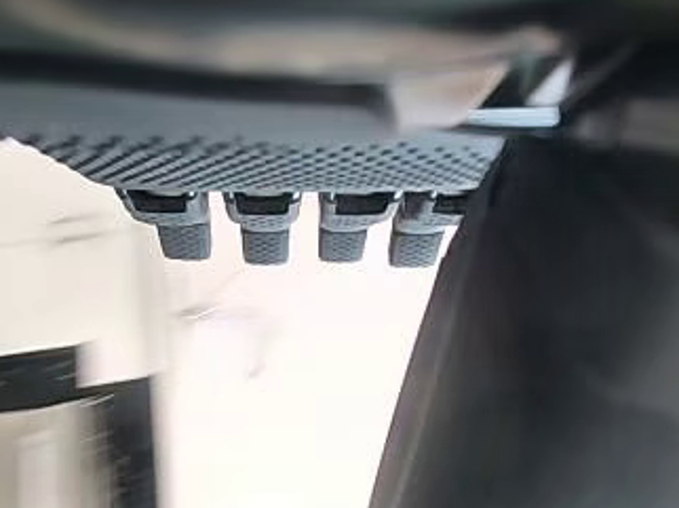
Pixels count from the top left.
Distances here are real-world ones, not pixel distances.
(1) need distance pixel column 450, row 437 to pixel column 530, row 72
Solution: Roughly 0.031 metres.
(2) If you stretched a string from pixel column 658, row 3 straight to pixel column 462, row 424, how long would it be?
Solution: Roughly 0.035 metres.
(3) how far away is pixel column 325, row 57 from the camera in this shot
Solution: Roughly 0.051 metres.
